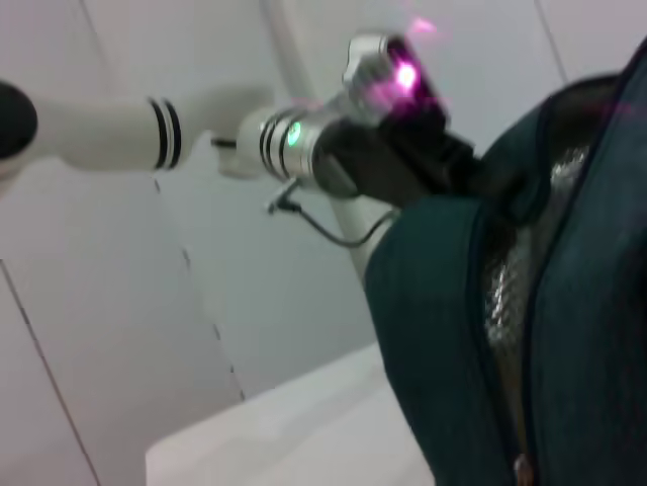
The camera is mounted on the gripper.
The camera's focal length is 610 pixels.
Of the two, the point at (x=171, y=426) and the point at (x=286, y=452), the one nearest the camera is the point at (x=286, y=452).
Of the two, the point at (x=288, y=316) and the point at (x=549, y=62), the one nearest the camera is the point at (x=549, y=62).
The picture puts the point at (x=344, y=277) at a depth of 1.45 m.
